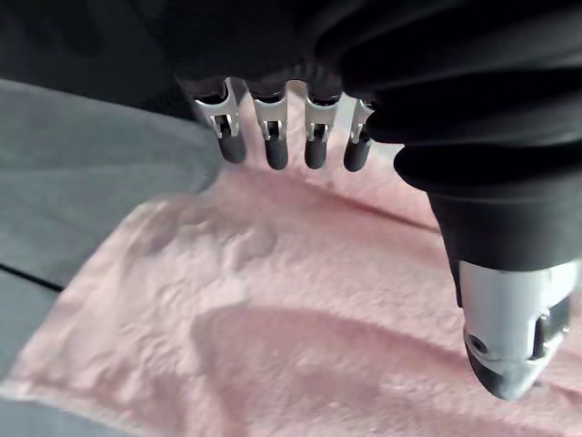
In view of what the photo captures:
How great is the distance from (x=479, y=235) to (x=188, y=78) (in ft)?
0.314

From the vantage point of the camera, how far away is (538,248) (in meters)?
0.062

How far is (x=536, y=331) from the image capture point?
0.079m

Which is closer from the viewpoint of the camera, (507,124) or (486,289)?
(507,124)

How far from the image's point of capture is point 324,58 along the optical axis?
2.54 inches

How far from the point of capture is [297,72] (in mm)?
79

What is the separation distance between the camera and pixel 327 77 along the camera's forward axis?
0.282ft

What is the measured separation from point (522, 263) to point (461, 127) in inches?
1.49

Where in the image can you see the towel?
[300,319]

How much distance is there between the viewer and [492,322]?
0.083 meters

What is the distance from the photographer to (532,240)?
62 millimetres

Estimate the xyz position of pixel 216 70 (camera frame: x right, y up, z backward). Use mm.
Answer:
(-24, 47, -83)

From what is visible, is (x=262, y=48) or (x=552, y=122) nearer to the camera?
(x=552, y=122)

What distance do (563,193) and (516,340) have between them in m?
0.053

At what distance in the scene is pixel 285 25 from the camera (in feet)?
0.199

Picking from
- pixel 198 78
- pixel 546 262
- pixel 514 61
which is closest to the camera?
pixel 514 61

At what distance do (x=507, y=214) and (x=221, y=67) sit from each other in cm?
8.3

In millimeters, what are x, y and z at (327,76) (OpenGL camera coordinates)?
(9, 46, -84)
